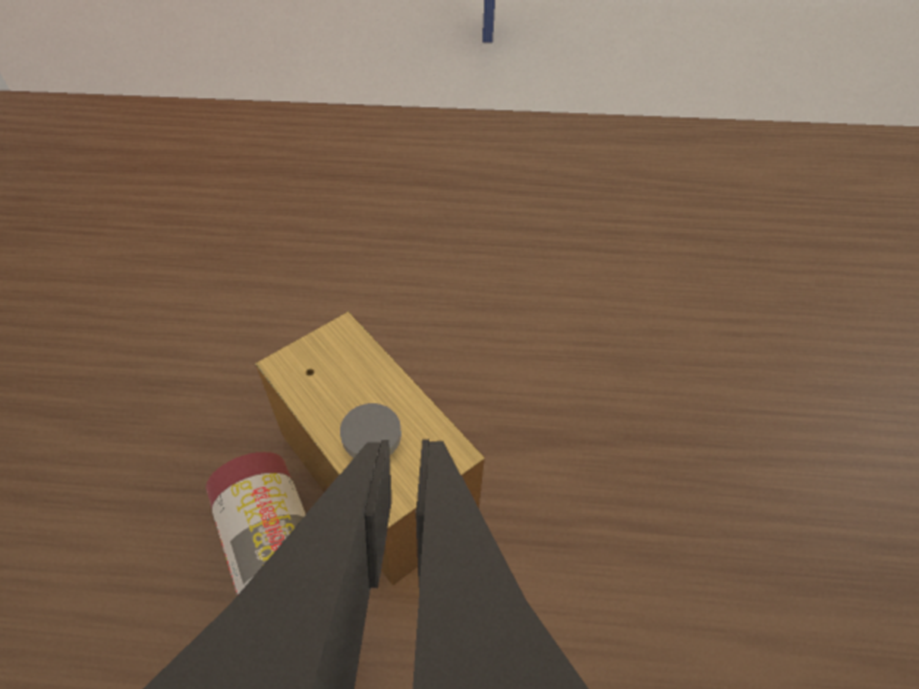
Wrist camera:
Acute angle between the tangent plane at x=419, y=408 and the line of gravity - 90 deg
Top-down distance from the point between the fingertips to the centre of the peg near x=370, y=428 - 10.5 centimetres
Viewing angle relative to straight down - 38 deg
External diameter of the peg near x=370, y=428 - 3.1 centimetres
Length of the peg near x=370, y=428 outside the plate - 0.6 centimetres
